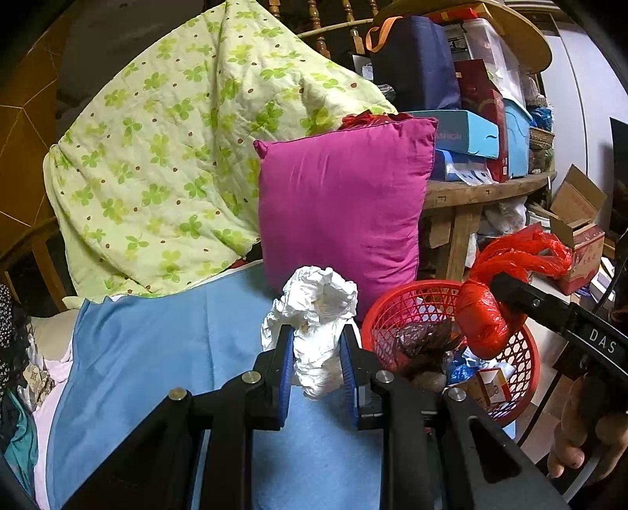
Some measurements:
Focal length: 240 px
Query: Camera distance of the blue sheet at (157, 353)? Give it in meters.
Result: about 0.453 m
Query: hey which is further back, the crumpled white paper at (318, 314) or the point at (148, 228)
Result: the point at (148, 228)
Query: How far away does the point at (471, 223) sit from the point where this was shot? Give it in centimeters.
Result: about 55.8 cm
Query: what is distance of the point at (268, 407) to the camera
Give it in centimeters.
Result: about 7.0 cm
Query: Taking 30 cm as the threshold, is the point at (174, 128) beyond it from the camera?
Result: yes
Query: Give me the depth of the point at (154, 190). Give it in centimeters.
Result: about 80.0 cm
